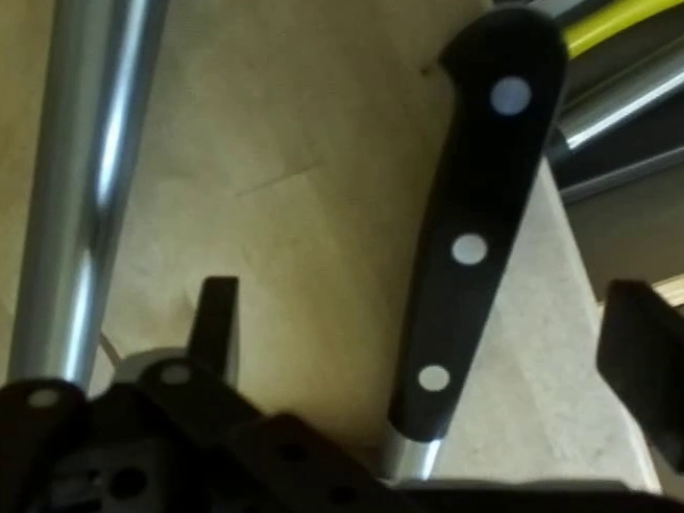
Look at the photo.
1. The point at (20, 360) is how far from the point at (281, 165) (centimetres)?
7.5
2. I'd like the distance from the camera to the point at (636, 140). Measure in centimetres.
33.3
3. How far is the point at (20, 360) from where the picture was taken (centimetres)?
17.0
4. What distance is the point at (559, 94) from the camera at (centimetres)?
15.2
